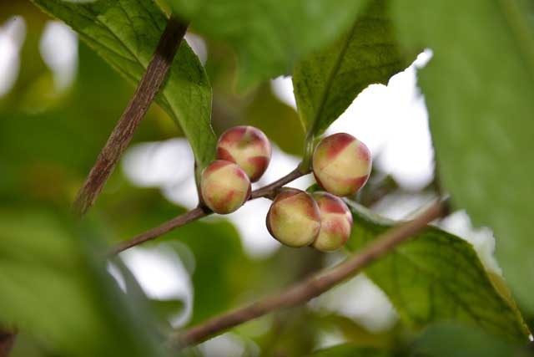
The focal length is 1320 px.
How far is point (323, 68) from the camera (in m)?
0.27
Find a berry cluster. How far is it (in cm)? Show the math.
Position in the image: (290, 203)
Opposite edges: (205, 170), (354, 193)
Apparent size = √((354 - 205)² + (193 - 170)²) = 151 px
Real size ≈ 3.0 cm
Distance = focal length × real size / apparent size = 1320 × 3.0 / 151 = 26.2 cm
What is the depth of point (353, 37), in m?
0.26
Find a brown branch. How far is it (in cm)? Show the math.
Position in the image: (309, 285)
Opposite edges: (176, 345), (441, 212)
Apparent size = √((441 - 176)² + (345 - 212)²) = 297 px
Real size ≈ 5.2 cm
Distance = focal length × real size / apparent size = 1320 × 5.2 / 297 = 23.1 cm
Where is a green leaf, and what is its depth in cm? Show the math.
Position in the image: (435, 279)
Opposite edges: (354, 231), (527, 334)
Apparent size = √((527 - 354)² + (334 - 231)²) = 201 px
Real size ≈ 4.6 cm
Distance = focal length × real size / apparent size = 1320 × 4.6 / 201 = 30.2 cm
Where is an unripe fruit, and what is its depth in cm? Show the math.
Position in the image: (341, 164)
Opposite edges: (336, 134), (347, 195)
Apparent size = √((347 - 336)² + (195 - 134)²) = 62 px
Real size ≈ 1.2 cm
Distance = focal length × real size / apparent size = 1320 × 1.2 / 62 = 25.5 cm
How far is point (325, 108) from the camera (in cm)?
27.2
